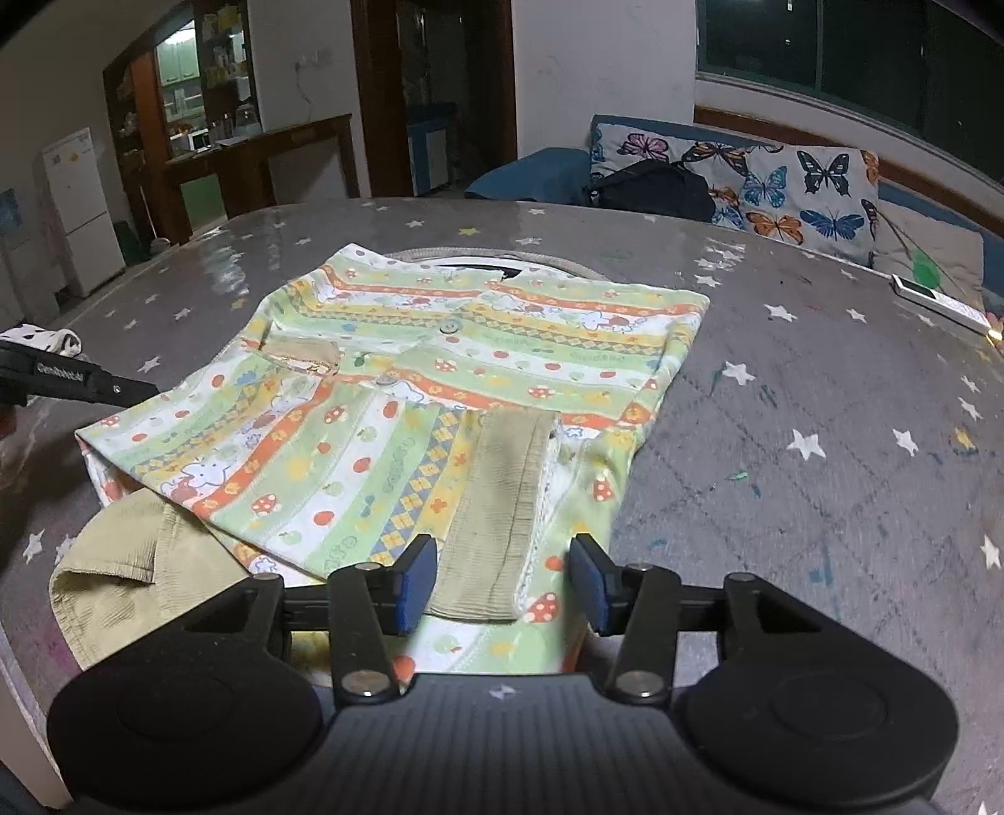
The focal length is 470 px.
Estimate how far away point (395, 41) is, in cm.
182.4
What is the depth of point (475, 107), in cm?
320.6
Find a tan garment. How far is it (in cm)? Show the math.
Position in the image: (496, 521)
Edge pixels: (459, 504), (543, 526)
Size in the image = sqrt((543 - 459)**2 + (526 - 504)**2) = 87 px
Real size ~ 3.4 cm
Distance from the camera = focal length * real size / size in the image = 470 * 3.4 / 87 = 18.4 cm
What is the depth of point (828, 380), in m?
0.259
